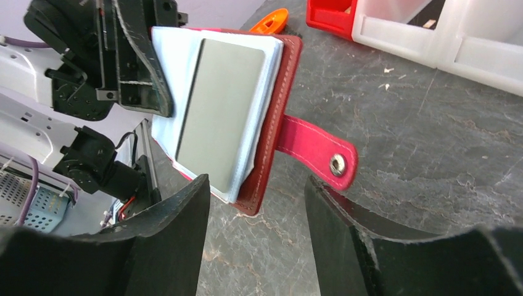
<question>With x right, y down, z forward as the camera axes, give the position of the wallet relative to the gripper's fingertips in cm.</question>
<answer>[1.8, -2.4, -0.6]</answer>
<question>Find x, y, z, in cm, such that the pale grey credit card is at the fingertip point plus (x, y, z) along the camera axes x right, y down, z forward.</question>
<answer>[-1.6, -6.6, 0.6]</answer>
